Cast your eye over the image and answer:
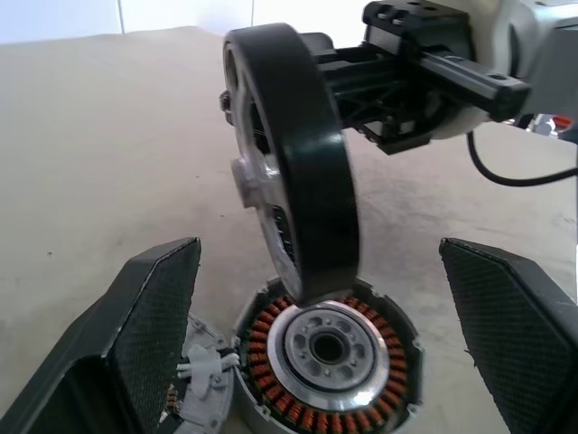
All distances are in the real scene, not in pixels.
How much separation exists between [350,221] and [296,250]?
0.02 m

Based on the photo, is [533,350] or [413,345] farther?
[413,345]

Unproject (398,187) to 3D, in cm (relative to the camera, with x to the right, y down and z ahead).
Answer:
(11.1, -3.2, 35.3)

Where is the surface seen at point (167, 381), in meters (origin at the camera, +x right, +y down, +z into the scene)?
(-0.026, 0.035, 0.077)

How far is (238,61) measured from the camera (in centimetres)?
9.6

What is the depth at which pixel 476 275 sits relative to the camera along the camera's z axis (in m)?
0.09

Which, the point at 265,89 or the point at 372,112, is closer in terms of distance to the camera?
the point at 265,89

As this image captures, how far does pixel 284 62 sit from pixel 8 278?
0.21 meters

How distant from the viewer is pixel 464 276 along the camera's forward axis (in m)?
0.09

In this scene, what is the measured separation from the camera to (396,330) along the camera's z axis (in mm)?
192

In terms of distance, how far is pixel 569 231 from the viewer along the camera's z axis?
34.1 cm

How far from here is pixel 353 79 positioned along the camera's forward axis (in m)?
0.14

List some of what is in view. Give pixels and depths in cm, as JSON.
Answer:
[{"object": "lid", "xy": [203, 403], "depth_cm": 14.9}]

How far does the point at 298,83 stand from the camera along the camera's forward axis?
0.09 meters

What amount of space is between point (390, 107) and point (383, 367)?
0.12 metres

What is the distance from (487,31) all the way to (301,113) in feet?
0.34

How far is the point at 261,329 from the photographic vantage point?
18.3 cm
